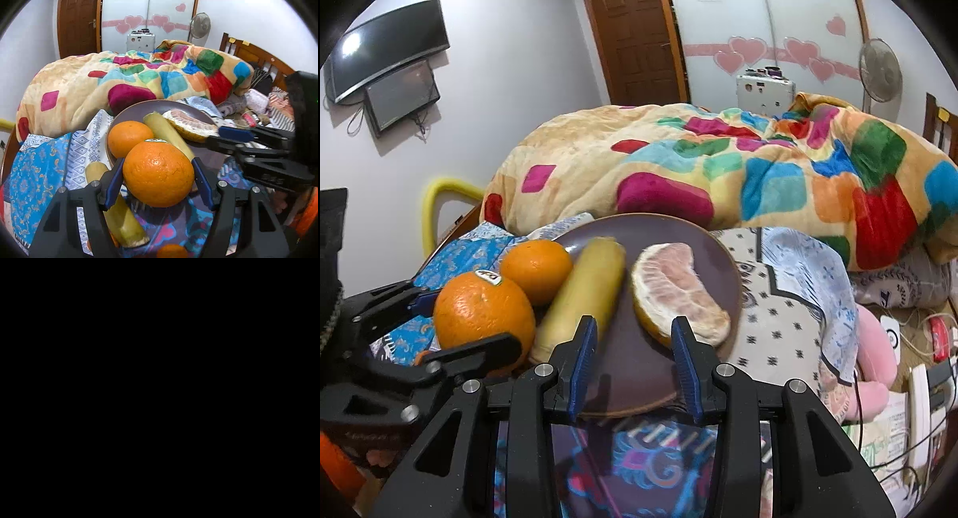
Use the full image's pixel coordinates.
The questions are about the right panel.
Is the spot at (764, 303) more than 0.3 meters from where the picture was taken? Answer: No.
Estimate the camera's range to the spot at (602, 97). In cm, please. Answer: Its depth is about 228.4 centimeters.
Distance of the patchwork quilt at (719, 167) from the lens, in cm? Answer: Roughly 40.0 centimeters from the viewpoint.
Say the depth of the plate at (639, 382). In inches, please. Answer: Somewhere near 5.3 inches.
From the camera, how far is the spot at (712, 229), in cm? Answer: The camera is 35.6 centimeters from the spot at (712, 229).
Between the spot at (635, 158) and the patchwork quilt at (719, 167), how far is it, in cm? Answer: 15.1 centimeters
